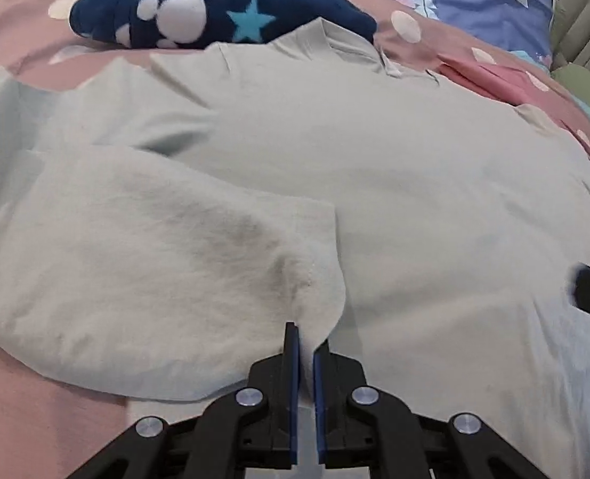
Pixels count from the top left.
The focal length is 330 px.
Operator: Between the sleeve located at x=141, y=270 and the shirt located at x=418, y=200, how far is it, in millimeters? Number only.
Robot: 163
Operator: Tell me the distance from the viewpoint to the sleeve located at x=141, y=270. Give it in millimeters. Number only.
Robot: 132
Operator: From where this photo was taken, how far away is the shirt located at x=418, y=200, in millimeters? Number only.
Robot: 198
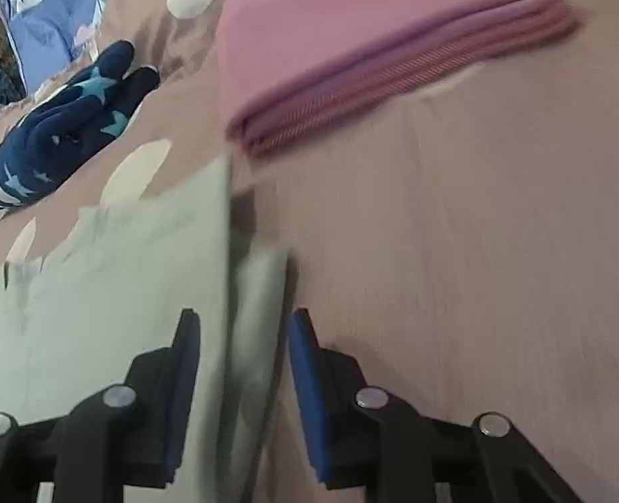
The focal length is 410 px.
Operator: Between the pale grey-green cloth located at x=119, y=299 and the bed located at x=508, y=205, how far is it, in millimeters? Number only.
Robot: 184
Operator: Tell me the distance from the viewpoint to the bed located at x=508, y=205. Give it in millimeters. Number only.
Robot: 125
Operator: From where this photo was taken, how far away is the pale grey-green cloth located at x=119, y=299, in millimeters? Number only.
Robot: 198
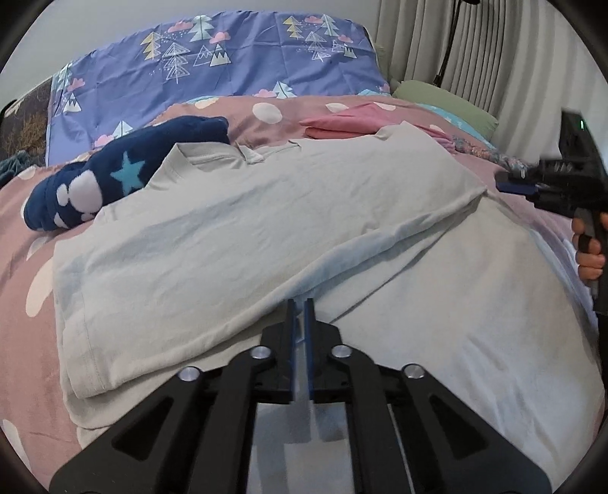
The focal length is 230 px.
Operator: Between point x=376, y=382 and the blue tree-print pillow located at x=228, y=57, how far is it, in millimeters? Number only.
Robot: 970
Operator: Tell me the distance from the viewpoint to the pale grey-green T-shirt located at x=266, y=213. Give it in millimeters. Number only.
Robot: 174
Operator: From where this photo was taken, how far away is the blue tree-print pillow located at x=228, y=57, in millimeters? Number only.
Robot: 619
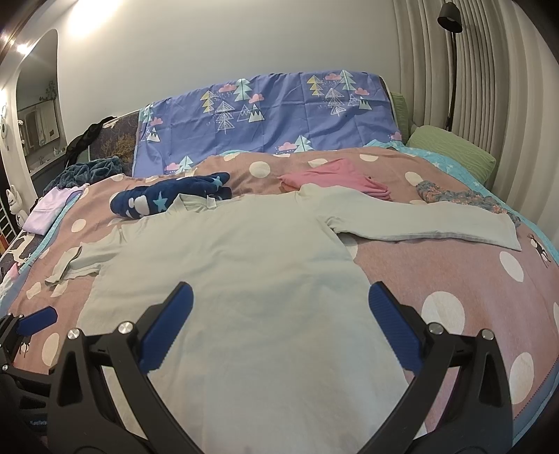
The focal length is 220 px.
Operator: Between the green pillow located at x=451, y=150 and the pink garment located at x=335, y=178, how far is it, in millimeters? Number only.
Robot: 682
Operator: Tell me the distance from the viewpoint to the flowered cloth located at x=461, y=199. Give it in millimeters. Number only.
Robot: 413
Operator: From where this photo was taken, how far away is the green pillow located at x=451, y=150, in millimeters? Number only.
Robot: 704
